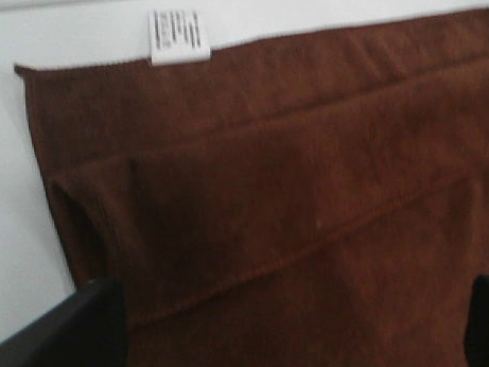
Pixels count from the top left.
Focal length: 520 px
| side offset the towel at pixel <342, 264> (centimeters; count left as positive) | -2 |
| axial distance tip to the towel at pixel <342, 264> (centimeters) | 10 |
